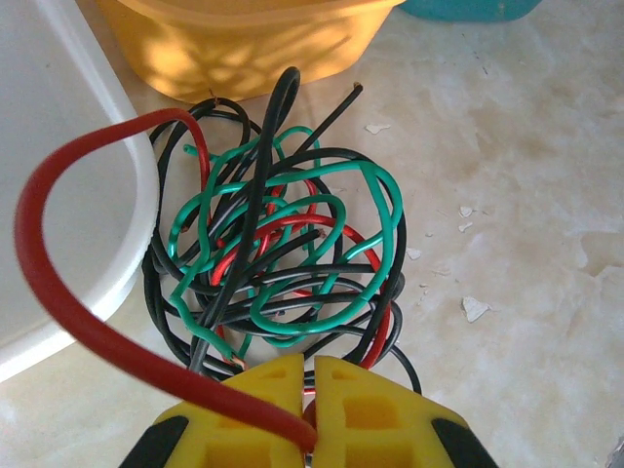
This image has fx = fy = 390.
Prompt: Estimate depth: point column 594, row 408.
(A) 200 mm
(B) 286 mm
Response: A

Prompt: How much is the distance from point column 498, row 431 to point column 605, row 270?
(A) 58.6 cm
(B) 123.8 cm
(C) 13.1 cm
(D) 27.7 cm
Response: C

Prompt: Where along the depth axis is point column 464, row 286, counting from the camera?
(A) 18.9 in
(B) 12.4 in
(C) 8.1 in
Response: C

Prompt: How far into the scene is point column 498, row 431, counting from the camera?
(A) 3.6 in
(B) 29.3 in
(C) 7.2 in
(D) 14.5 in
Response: C

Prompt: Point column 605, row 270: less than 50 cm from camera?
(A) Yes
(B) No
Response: A

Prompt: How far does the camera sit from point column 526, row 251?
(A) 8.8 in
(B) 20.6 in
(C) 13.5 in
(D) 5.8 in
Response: A

